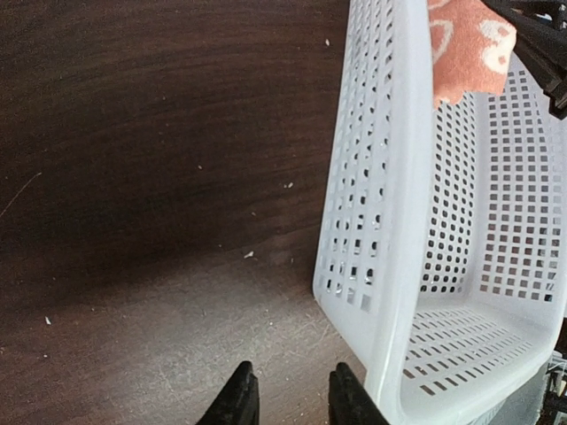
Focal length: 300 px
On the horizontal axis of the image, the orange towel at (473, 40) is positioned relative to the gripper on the right.
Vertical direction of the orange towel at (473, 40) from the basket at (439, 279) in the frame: up
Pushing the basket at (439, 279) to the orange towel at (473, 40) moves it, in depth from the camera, closer
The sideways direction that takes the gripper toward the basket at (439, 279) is right.
